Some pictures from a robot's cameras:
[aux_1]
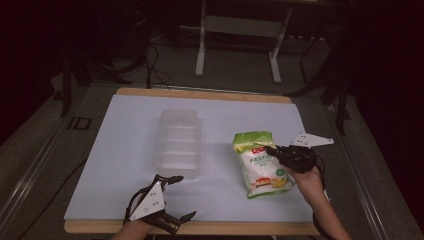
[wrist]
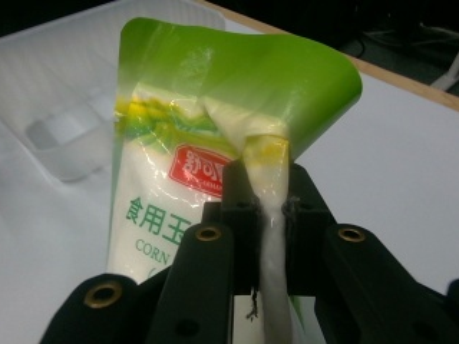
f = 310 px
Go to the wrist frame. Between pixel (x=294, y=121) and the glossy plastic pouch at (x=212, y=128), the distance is 2.9 centimeters.
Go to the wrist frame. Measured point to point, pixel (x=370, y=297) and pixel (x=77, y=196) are 28.8 centimeters apart.
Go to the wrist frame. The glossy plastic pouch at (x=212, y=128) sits 11.1 centimeters from the camera.
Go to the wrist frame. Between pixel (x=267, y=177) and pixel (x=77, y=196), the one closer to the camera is pixel (x=267, y=177).
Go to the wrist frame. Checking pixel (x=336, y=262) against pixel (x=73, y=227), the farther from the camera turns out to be pixel (x=73, y=227).
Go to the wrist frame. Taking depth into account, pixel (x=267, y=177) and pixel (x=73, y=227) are 23.2 centimeters apart.
